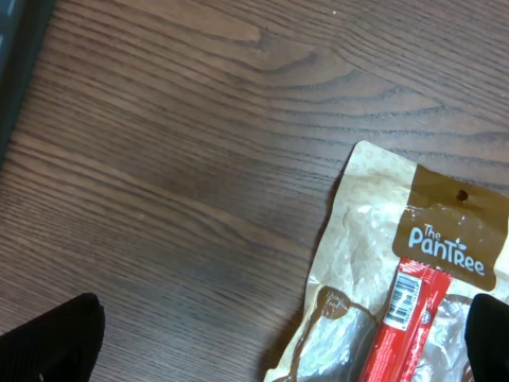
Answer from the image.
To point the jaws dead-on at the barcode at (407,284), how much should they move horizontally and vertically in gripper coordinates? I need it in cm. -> 7.9 cm right, 7.1 cm down.
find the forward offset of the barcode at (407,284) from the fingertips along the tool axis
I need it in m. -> 0.093 m.
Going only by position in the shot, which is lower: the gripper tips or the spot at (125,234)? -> The gripper tips.
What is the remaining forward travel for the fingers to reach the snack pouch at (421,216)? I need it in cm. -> 11.9 cm.
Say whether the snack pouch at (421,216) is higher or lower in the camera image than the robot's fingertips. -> Higher.
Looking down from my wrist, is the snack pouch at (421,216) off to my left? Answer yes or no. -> No.
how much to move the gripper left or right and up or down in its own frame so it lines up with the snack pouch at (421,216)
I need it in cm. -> 9.1 cm right, 3.9 cm down.
